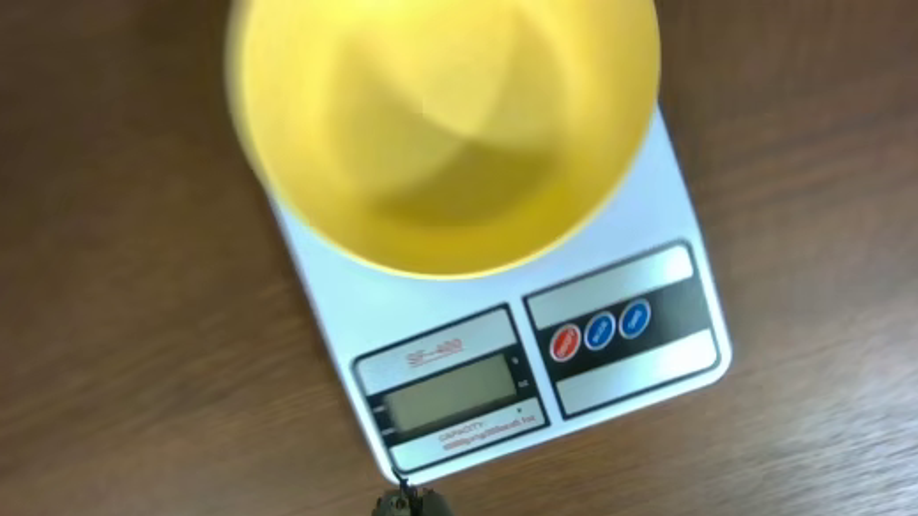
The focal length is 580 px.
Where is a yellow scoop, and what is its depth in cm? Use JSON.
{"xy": [444, 115], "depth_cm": 20.6}
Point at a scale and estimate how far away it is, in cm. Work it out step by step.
Position in the image: (496, 361)
Opposite edges: (328, 349), (697, 226)
Size in the image = sqrt((697 - 328)^2 + (349 - 226)^2) = 389 px
Actual size ≈ 15.4 cm
Distance from the camera = focal length * actual size / size in the image = 580 * 15.4 / 389 = 23.0 cm
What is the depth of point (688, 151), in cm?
24.1
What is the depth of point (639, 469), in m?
0.254
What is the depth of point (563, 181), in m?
0.195
